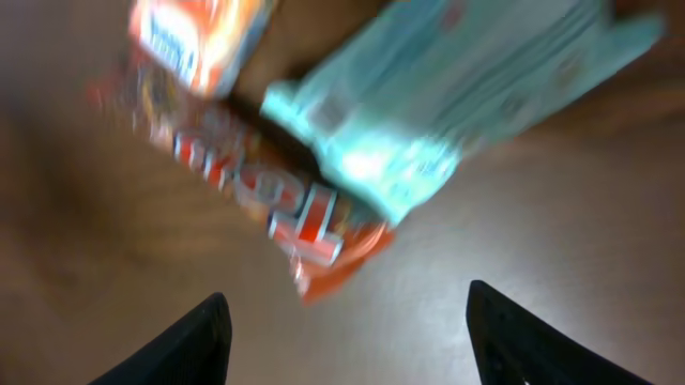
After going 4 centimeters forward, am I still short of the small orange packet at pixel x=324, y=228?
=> yes
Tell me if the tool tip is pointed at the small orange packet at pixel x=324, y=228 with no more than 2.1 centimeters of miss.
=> yes
